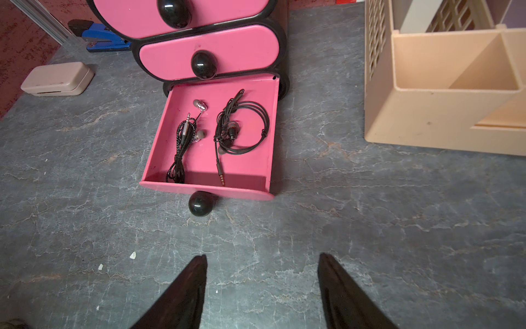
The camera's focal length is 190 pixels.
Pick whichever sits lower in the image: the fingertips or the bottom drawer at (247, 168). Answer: the fingertips
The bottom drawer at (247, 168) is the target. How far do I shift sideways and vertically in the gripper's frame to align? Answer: left: 0.7 in, down: 1.4 in
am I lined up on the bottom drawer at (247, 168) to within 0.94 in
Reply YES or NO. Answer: NO
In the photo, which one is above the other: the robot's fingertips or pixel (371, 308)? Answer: the robot's fingertips
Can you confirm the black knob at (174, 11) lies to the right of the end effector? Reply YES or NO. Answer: NO
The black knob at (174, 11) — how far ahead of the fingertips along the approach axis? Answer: 5.5 in
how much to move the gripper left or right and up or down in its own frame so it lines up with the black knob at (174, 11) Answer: left: 3.1 in, up: 4.9 in
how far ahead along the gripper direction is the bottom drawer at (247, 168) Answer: 6.3 in
